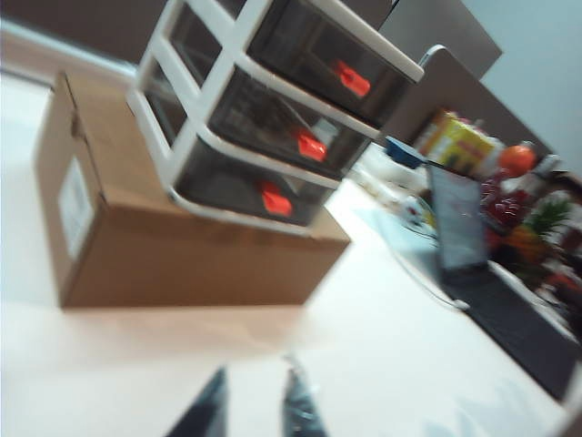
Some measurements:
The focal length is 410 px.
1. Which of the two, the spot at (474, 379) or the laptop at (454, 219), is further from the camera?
The laptop at (454, 219)
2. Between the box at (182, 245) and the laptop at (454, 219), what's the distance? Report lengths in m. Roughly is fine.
0.67 m
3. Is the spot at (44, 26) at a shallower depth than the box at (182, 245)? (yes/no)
No
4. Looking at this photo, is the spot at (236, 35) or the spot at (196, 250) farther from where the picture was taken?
The spot at (196, 250)
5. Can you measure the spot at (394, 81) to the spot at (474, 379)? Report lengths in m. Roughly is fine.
0.40 m
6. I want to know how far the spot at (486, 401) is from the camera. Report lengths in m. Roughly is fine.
0.50 m
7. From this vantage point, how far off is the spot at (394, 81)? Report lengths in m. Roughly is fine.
0.30 m
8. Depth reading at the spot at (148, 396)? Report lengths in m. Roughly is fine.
0.26 m
